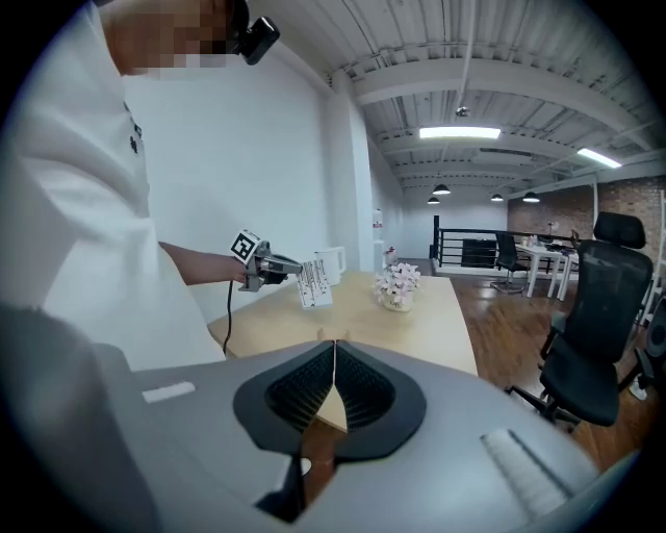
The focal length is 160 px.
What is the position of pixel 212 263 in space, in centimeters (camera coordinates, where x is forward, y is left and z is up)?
(34.7, 31.7, 0.0)

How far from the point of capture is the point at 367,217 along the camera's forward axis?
1646 millimetres

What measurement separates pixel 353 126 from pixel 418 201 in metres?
3.930

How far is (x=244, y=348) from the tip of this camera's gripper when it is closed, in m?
0.528

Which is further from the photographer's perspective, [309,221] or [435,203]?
[435,203]

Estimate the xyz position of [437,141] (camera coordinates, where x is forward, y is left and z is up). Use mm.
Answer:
(2222, -1938, 2333)

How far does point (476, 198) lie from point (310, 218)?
502.1 centimetres

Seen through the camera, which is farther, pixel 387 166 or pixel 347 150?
pixel 387 166

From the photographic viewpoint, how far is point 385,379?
0.200ft

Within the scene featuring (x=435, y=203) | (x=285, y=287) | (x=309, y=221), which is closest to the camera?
(x=285, y=287)

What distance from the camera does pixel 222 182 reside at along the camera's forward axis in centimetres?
61.8

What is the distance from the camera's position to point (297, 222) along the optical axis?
1.089 metres

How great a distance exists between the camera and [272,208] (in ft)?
2.944

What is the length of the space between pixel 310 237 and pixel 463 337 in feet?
3.691

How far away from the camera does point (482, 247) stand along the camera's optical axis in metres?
3.051

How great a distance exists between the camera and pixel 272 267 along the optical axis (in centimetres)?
39.5

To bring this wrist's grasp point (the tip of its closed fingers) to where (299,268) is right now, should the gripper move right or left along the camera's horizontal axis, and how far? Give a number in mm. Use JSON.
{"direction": "left", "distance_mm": 90}

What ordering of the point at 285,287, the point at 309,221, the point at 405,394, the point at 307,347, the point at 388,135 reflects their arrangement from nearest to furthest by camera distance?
1. the point at 405,394
2. the point at 307,347
3. the point at 285,287
4. the point at 309,221
5. the point at 388,135

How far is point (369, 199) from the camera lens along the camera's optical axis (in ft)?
5.517

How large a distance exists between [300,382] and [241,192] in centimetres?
91.3

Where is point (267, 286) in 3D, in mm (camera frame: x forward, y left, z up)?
(899, 406, -138)

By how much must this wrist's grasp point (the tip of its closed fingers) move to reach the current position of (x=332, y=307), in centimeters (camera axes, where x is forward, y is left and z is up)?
(61.7, 0.7, -15.3)

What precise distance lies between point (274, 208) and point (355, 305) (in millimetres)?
742

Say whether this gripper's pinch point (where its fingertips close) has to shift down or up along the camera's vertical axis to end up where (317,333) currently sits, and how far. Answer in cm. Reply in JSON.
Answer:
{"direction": "down", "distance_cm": 19.9}

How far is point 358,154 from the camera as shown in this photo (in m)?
1.378

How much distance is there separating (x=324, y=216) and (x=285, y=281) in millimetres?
680
